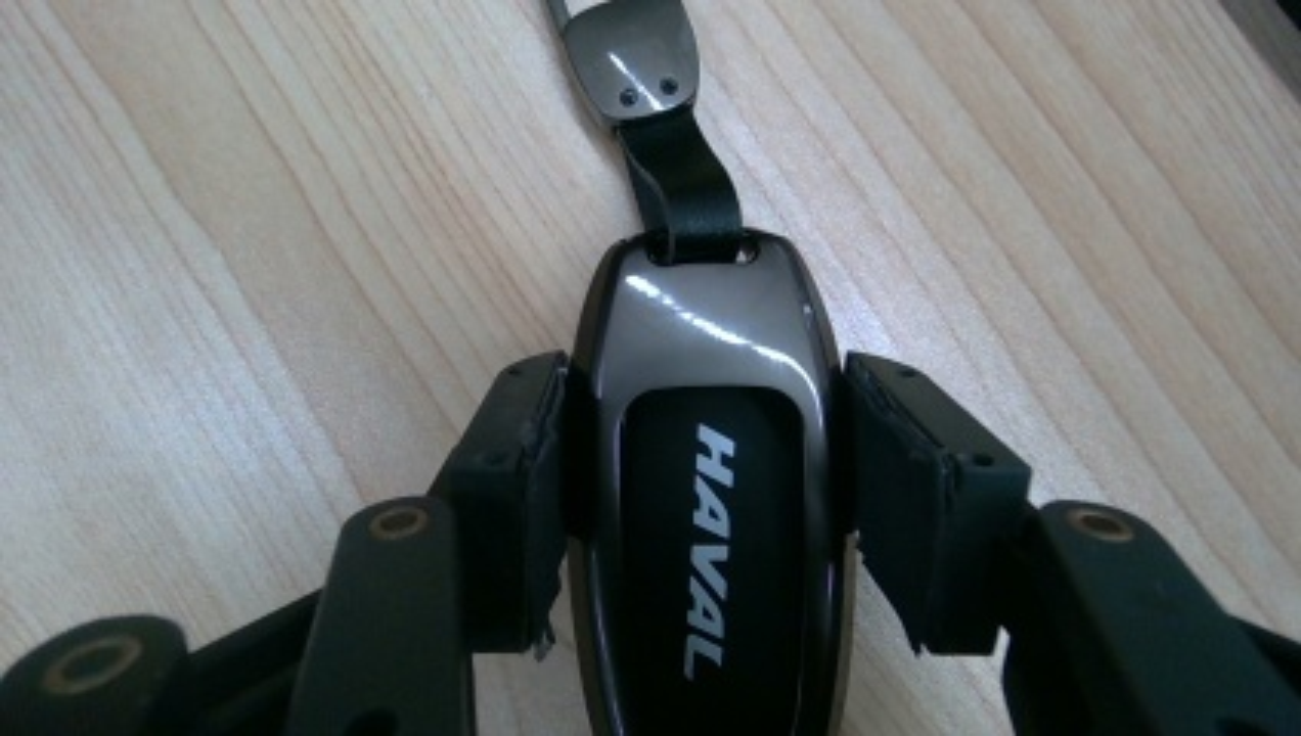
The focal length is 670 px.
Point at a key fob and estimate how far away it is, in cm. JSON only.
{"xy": [710, 562], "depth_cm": 8.2}
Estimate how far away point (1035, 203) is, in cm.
11.3
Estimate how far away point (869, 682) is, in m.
0.108
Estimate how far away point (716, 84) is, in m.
0.115
